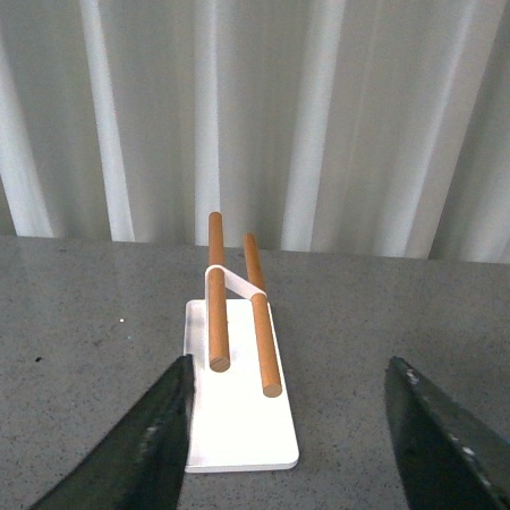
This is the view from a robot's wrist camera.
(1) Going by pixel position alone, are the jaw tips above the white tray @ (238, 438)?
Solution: Yes
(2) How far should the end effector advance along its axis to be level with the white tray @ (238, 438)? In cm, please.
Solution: 20.4 cm
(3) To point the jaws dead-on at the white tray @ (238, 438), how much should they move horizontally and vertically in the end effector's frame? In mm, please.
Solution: Left 14 mm, down 259 mm
